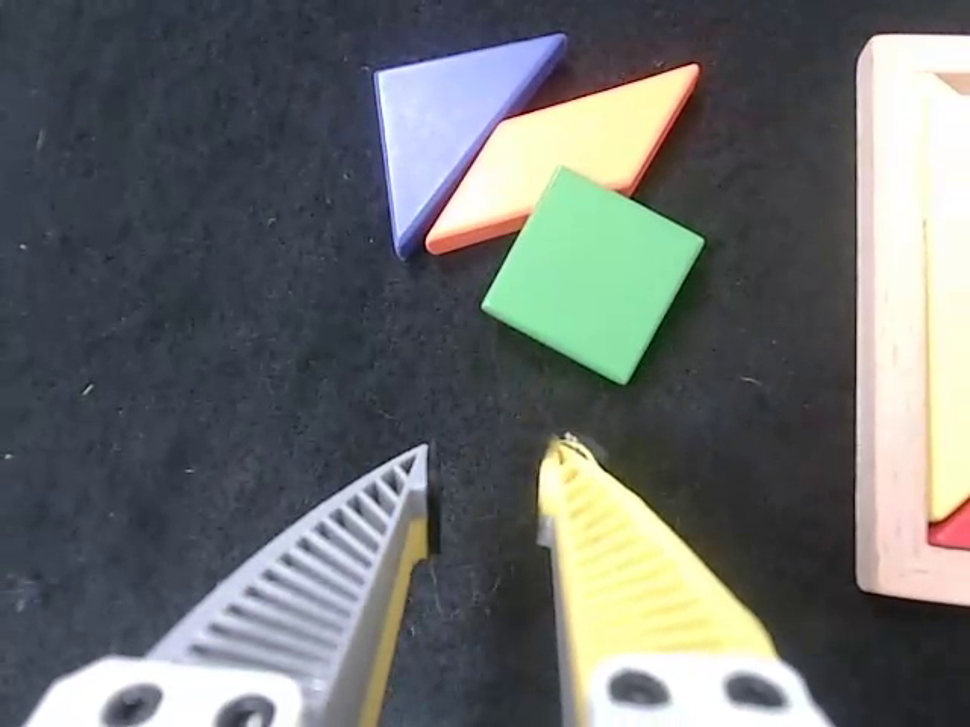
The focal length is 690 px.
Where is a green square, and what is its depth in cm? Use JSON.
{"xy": [591, 276], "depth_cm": 14.4}
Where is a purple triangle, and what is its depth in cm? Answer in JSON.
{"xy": [443, 105], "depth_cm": 16.0}
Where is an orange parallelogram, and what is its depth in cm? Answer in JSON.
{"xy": [603, 135], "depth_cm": 15.5}
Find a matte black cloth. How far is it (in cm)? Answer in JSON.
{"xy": [223, 344], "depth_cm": 16.4}
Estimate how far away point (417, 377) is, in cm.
15.7
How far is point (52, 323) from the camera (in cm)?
17.1
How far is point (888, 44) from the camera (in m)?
0.154
